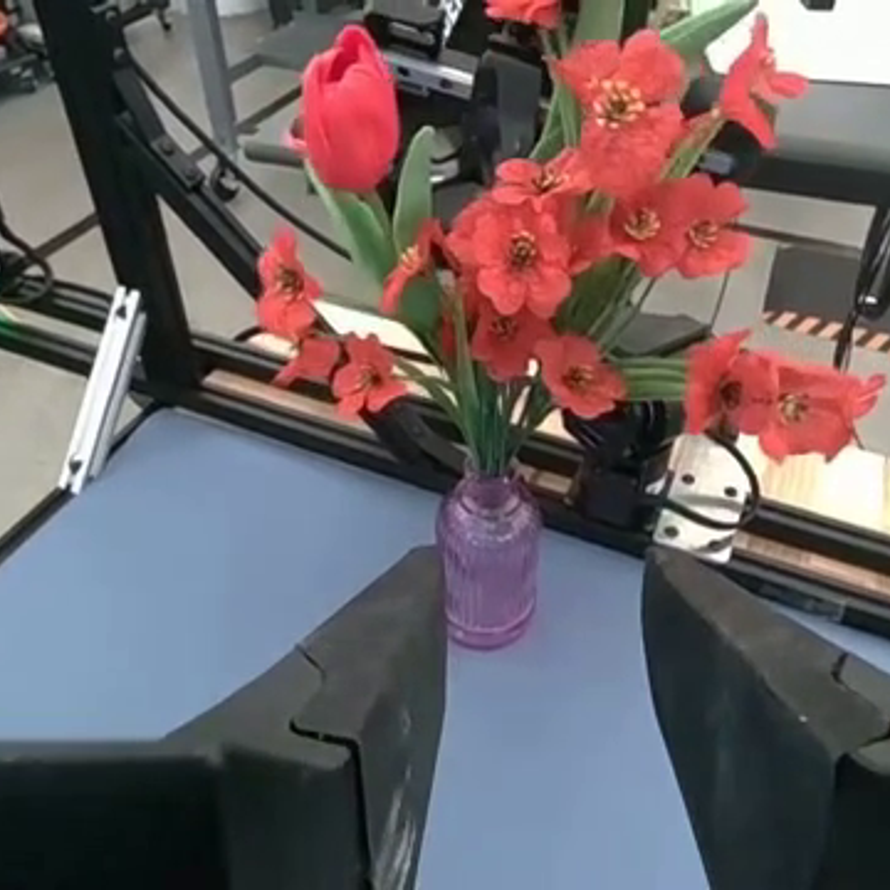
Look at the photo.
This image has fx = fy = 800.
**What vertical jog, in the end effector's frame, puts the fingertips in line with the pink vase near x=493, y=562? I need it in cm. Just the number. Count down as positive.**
15.7

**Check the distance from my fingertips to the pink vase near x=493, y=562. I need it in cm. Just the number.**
33.3

